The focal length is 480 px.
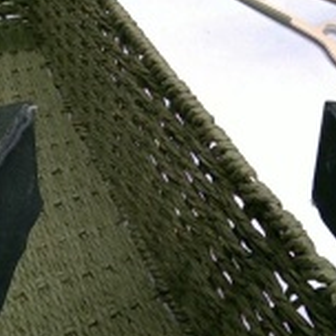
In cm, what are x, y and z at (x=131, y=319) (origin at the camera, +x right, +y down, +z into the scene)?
(-1.8, 7.5, 24.3)

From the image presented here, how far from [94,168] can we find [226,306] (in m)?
0.138

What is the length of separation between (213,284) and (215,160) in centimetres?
5.8

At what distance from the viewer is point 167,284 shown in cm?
25.2

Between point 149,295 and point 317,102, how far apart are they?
0.693ft

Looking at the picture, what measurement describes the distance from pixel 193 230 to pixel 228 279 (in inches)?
1.05

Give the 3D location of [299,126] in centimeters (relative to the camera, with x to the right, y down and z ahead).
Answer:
(9.6, -3.0, 35.5)

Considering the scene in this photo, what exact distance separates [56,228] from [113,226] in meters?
0.032

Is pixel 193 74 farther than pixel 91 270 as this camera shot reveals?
Yes

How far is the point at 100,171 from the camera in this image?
299mm

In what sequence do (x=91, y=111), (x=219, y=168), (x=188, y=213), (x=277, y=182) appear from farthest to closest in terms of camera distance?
(x=277, y=182) → (x=91, y=111) → (x=188, y=213) → (x=219, y=168)

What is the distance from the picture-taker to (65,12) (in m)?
0.286

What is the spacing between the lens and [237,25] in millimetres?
434

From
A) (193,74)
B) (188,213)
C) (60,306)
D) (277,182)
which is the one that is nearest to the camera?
(188,213)

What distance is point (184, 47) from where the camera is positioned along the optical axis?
40.4cm

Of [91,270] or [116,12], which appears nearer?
[116,12]

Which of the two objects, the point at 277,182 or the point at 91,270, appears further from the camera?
the point at 277,182

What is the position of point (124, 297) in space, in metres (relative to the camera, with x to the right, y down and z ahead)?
(-0.022, 0.066, 0.250)

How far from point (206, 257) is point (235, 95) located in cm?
19.7

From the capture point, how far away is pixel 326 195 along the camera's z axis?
106 millimetres

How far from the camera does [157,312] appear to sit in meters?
0.247

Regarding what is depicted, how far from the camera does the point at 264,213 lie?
0.156 metres

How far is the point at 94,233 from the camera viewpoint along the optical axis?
0.271 metres
